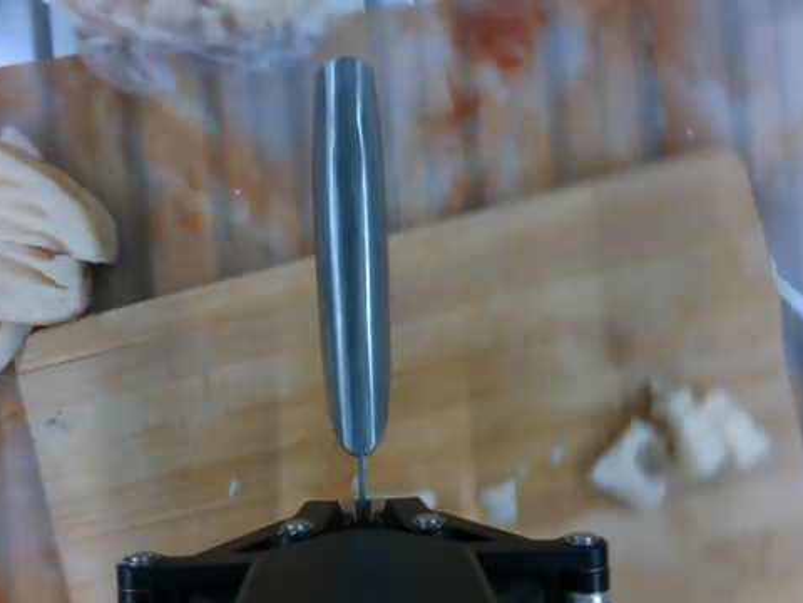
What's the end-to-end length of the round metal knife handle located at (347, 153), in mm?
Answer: 86 millimeters
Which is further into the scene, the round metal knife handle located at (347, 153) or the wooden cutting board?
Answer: the wooden cutting board
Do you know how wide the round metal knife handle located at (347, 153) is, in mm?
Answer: 15 millimeters
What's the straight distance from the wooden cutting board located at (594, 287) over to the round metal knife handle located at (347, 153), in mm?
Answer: 202 millimeters
